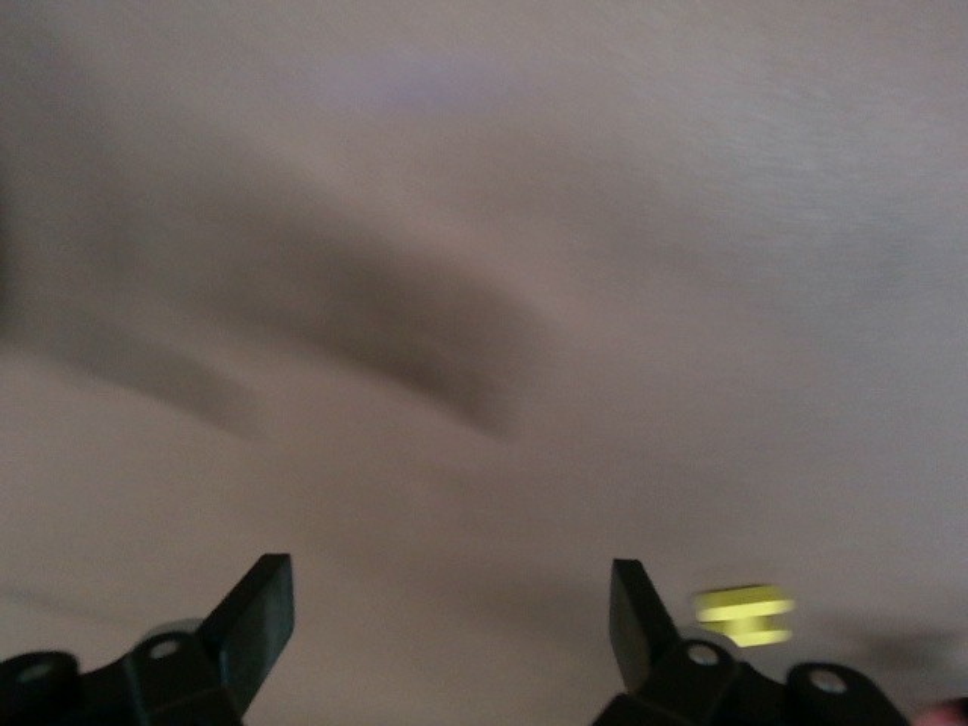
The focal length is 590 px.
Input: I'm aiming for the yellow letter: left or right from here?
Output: right
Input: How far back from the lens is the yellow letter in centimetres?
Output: 24.8 cm
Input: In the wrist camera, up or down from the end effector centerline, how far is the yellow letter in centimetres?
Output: 4.9 cm down
